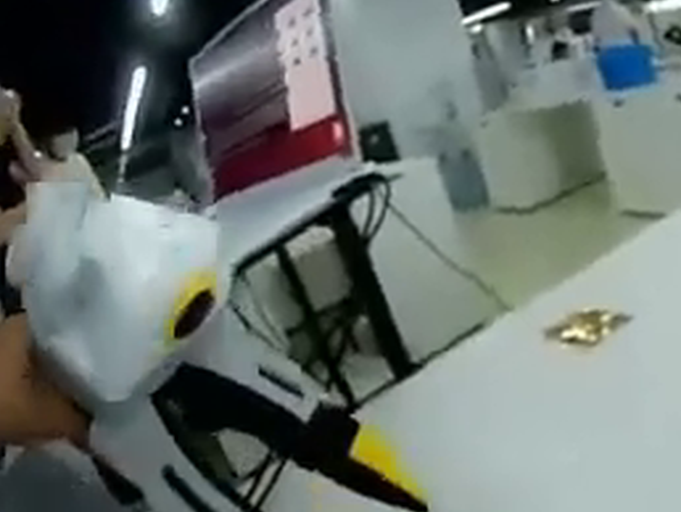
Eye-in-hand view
The camera depth at point 481,265 is 3.13 m.
From point 481,265 to point 294,48 it is 2.69 m.
Point 584,262 sits 2.64 m from the camera.
Looking at point 489,415 and point 294,48, the camera sits closer to point 489,415.
Measured point to point, point 677,14 and point 183,43 are 4.99 m apart.
The depth of point 677,14 is 4.76 m.
The camera depth at point 180,125 is 5.22 m.
Along the camera's viewing axis, point 183,43 is 5.14 m out.
